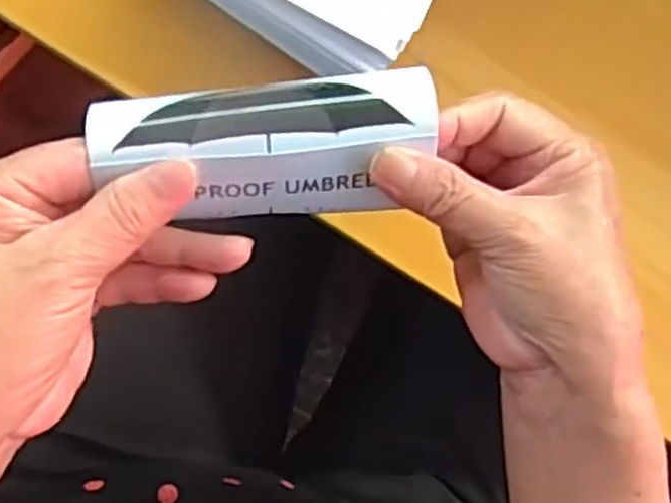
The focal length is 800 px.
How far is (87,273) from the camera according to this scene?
0.256m

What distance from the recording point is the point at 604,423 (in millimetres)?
287

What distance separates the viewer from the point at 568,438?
301mm

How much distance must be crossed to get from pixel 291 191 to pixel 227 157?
27 millimetres

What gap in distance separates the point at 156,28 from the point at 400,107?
149mm

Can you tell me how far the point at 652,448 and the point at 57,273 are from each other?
22.0 centimetres

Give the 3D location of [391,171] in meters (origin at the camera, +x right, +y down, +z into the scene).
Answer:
(0.019, -0.028, 0.276)

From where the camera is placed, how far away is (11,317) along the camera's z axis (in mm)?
241

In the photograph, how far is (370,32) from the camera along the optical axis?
347mm

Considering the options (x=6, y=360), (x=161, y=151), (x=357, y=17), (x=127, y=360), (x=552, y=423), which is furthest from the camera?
(x=127, y=360)

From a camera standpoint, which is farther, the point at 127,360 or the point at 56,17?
the point at 127,360

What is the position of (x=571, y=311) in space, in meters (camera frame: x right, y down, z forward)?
(0.081, 0.020, 0.276)

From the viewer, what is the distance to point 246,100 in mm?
277

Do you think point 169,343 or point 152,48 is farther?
point 169,343

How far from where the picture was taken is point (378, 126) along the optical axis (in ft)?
0.908

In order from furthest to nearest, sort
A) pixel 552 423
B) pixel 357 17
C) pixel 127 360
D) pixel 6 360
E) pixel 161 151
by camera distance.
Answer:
pixel 127 360
pixel 357 17
pixel 552 423
pixel 161 151
pixel 6 360

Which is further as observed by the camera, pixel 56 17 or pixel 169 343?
pixel 169 343

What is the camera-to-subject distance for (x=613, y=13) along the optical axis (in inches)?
16.34

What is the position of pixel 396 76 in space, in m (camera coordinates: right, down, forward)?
(0.022, -0.061, 0.283)

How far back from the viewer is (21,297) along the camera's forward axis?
0.243 m

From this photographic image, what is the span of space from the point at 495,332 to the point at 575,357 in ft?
0.112

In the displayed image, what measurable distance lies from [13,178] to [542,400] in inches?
7.99

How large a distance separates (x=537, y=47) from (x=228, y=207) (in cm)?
20.6
